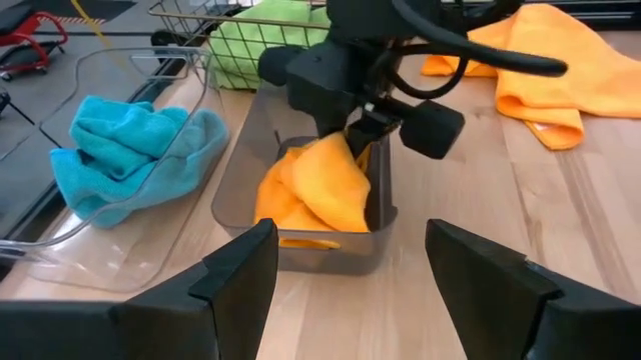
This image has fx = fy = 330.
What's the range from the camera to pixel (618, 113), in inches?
Close to 14.8 inches.
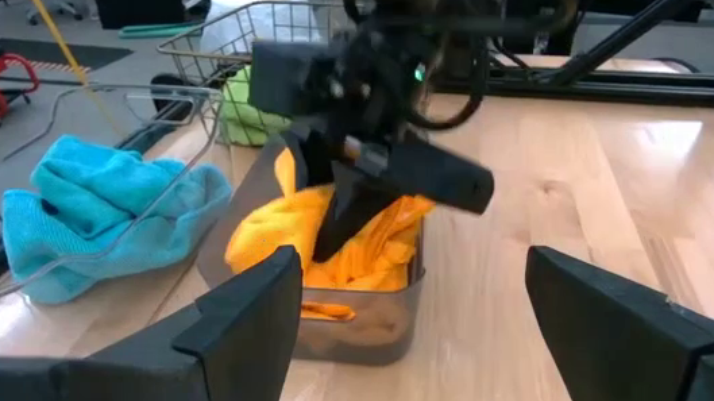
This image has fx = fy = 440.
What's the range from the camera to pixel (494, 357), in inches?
Close to 11.6 inches.
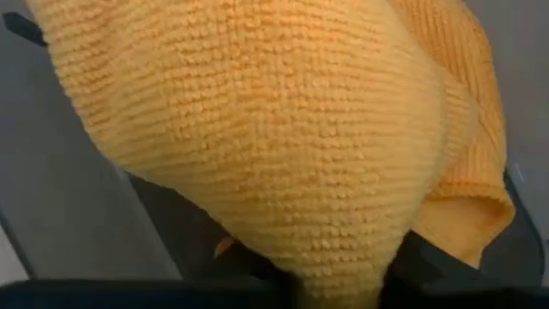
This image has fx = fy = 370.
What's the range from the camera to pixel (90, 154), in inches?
Close to 4.8 inches.
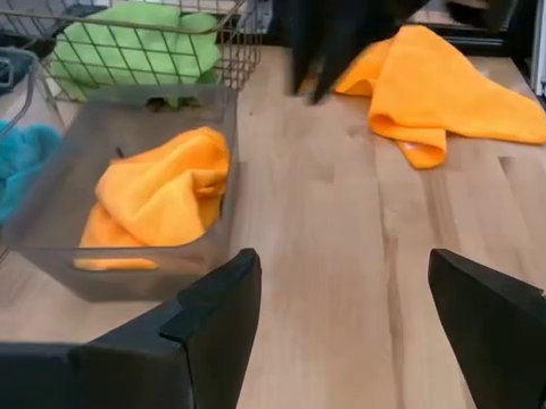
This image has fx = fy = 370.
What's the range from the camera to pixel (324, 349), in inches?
Close to 10.6 inches.
